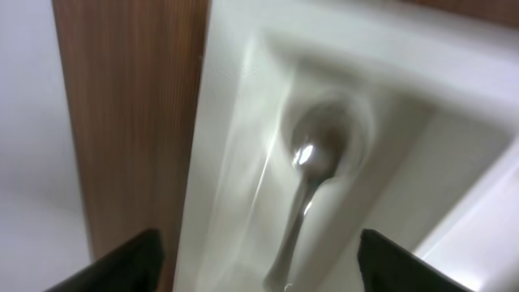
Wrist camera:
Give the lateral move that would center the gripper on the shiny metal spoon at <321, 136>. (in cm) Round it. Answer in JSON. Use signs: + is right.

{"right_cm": 4}

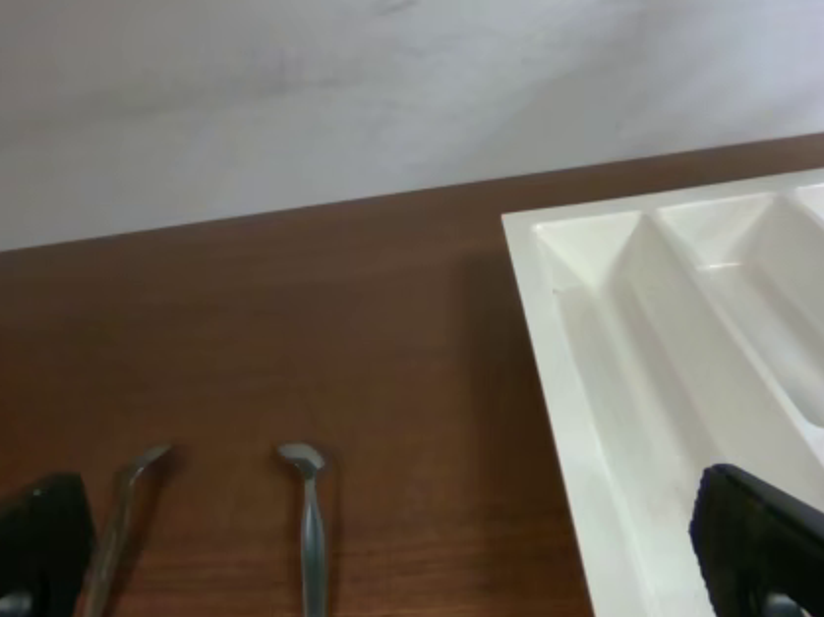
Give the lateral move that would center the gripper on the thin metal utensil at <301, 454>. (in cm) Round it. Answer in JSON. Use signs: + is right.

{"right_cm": -5}

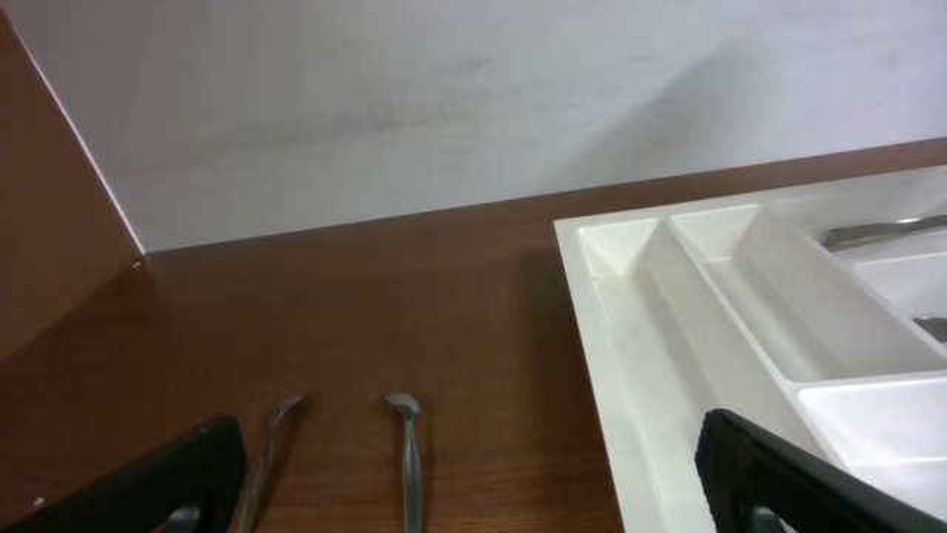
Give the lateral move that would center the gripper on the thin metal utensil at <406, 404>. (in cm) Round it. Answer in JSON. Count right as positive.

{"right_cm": -5}

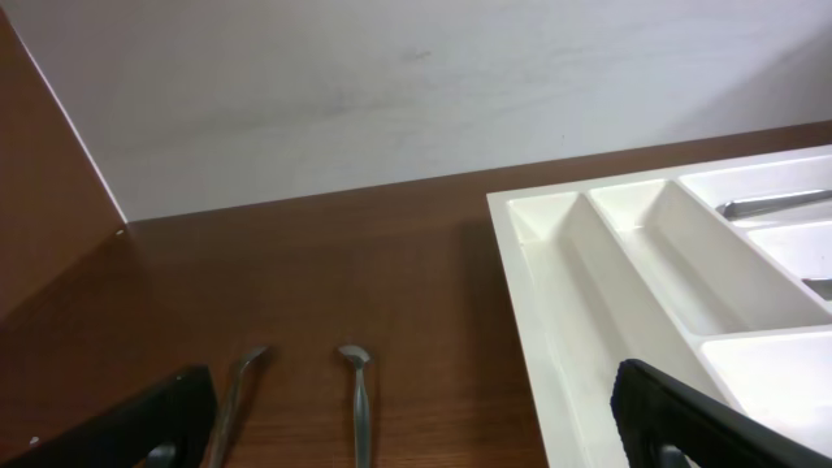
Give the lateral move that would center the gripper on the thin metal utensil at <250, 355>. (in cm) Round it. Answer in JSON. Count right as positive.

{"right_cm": -14}

